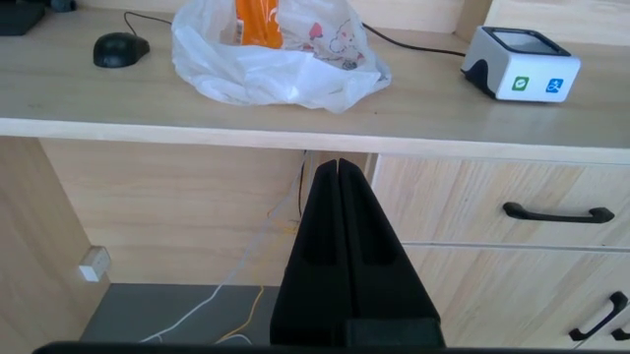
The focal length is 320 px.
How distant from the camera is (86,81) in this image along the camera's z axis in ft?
1.225

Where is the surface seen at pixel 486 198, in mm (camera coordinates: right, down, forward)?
(206, 12, 362)

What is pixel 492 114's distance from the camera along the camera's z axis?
0.367 meters

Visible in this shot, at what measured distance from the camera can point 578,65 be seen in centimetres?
38.3

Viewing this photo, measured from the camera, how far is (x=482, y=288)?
18.69 inches

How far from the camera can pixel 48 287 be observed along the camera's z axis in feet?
2.911

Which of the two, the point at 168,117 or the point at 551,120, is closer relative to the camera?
the point at 168,117

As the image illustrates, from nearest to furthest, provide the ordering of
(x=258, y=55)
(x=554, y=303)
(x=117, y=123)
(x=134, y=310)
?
1. (x=258, y=55)
2. (x=117, y=123)
3. (x=554, y=303)
4. (x=134, y=310)

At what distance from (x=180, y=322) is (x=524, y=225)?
1070mm

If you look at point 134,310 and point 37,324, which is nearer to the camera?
point 37,324

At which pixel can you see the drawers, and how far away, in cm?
(472, 245), 41.8 cm

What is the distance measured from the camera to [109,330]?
1059 mm

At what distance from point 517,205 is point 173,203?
0.868 m

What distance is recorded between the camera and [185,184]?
90.5cm

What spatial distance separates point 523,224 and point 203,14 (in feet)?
1.510

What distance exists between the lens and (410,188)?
0.346 meters

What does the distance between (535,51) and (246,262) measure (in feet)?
3.241

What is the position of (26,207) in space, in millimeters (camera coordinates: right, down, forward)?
(-701, 48, 798)
